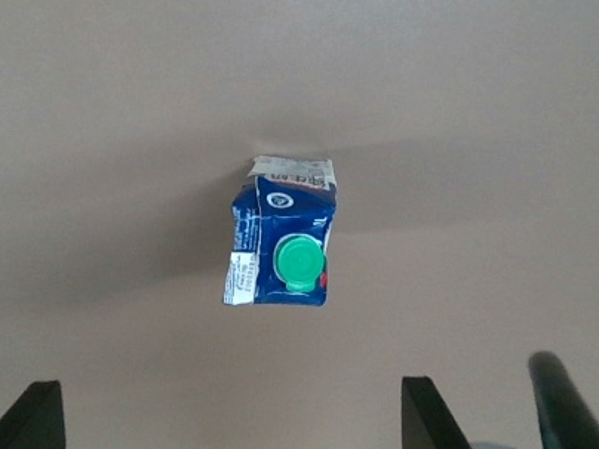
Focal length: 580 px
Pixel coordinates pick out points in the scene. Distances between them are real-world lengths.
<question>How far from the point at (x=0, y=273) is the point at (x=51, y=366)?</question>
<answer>12 centimetres.</answer>
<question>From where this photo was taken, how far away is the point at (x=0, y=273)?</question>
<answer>58 centimetres.</answer>
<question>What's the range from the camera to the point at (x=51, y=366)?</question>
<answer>62 centimetres.</answer>
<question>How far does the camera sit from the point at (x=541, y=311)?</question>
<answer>61 centimetres.</answer>
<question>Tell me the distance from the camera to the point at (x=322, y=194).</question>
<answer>40 centimetres.</answer>
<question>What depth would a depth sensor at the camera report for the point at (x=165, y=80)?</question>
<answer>53 centimetres.</answer>
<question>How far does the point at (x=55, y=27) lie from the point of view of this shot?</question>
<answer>51 centimetres.</answer>
